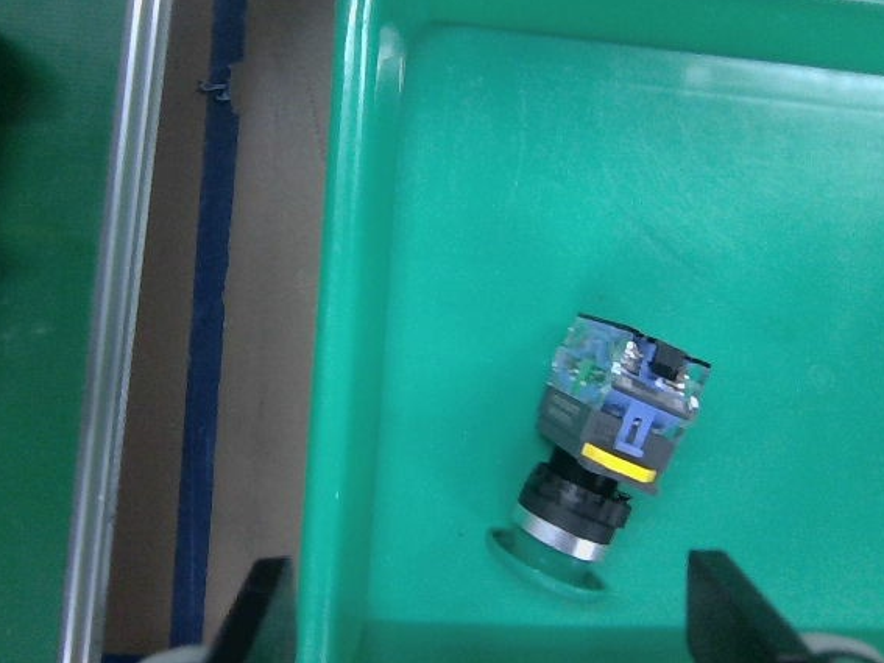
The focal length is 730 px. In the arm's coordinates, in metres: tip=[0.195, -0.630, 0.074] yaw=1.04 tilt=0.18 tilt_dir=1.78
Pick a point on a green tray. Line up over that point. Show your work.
Green tray: pixel (671, 141)
Where the gripper would land: (439, 495)
Error right in the image: about 0.080 m
Error up in the image: about 0.115 m
Image right, in the arm's axes = (cos(yaw), sin(yaw)) = (cos(1.04), sin(1.04)) = (0.506, 0.862)
Image up, in the arm's axes = (-sin(yaw), cos(yaw)) = (-0.862, 0.506)
Move = error right * image right + error up * image up = 0.080 * (0.506, 0.862) + 0.115 * (-0.862, 0.506) = (-0.059, 0.127) m
Goal = tip + move = (0.195, -0.630) + (-0.059, 0.127) = (0.136, -0.503) m
Distance to move = sqrt((-0.059)^2 + 0.127^2) = 0.140 m
Lined up before moving (within 0.02 m)? 0.140 >= 0.02, so no
